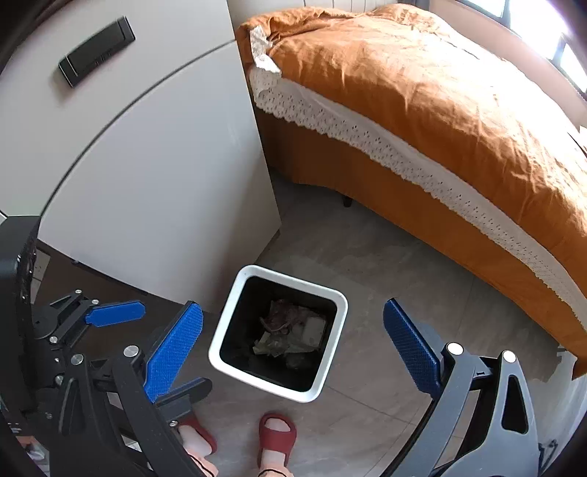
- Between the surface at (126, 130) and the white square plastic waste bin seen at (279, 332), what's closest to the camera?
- Should be the surface at (126, 130).
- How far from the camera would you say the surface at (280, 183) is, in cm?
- It's about 85.2 centimeters away.
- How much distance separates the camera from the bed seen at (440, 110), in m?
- The depth is 0.278 meters.
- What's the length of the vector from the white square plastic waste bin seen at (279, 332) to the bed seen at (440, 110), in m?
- Roughly 0.642 meters in a straight line.
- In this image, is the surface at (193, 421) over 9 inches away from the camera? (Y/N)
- Y
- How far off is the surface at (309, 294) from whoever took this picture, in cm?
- 40.5 centimeters, roughly.
